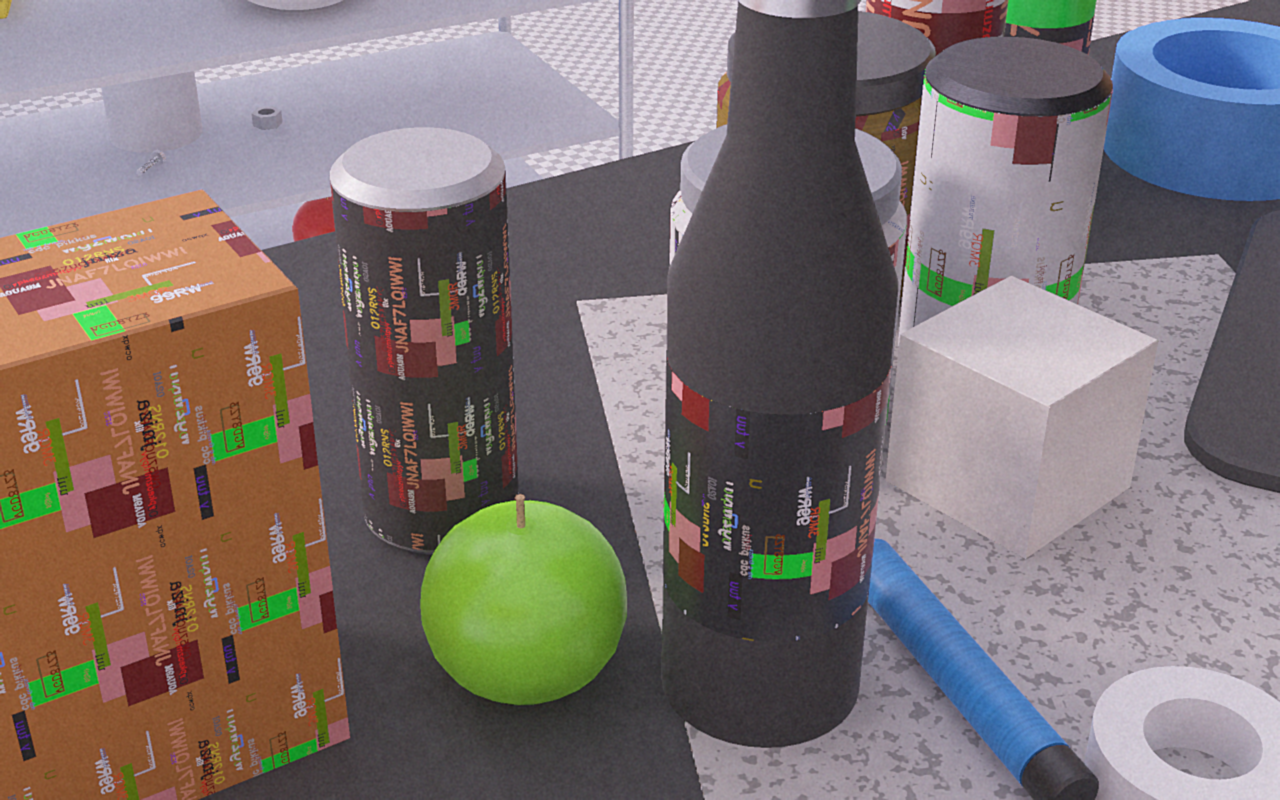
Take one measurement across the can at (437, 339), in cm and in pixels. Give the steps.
Real size ≈ 5.1 cm
Endpoints: (347, 348), (511, 332)
Apparent size = √((511 − 347)² + (348 − 332)²) = 165 px
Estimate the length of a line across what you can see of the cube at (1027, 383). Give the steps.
Real size ≈ 8.5 cm
Endpoints: (965, 524), (1064, 299)
Apparent size = √((1064 − 965)² + (524 − 299)²) = 246 px
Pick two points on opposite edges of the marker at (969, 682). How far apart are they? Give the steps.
Real size ≈ 1.7 cm
Endpoints: (950, 700), (993, 661)
Apparent size = √((993 − 950)² + (700 − 661)²) = 58 px
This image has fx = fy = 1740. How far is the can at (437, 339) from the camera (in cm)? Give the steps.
Distance = focal length × real size / apparent size = 1740 × 5.1 / 165 = 53.8 cm
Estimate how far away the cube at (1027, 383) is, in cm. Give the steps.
Distance = focal length × real size / apparent size = 1740 × 8.5 / 246 = 60.1 cm
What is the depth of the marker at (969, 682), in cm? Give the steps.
Distance = focal length × real size / apparent size = 1740 × 1.7 / 58 = 51.0 cm
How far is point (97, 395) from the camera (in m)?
0.41
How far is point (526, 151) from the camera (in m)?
1.70
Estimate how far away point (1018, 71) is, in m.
0.61
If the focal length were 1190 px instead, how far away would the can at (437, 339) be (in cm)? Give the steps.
Distance = focal length × real size / apparent size = 1190 × 5.1 / 165 = 36.8 cm
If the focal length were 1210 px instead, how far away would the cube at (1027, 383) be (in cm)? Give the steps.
Distance = focal length × real size / apparent size = 1210 × 8.5 / 246 = 41.8 cm
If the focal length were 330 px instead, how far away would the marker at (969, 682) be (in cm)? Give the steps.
Distance = focal length × real size / apparent size = 330 × 1.7 / 58 = 9.7 cm
